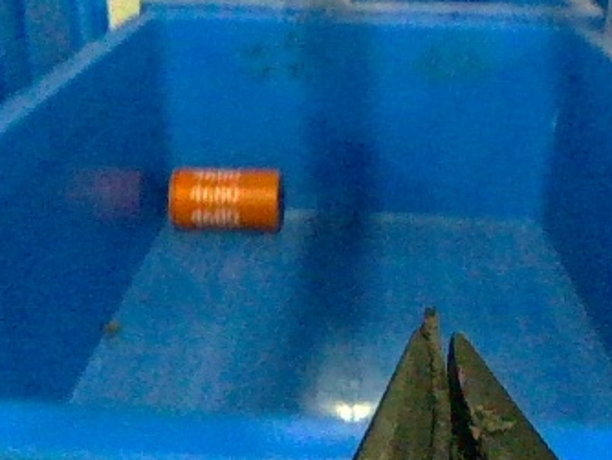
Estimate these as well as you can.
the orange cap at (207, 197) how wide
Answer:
0.043 m
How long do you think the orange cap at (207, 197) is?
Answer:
0.081 m
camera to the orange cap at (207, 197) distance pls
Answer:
0.537 m
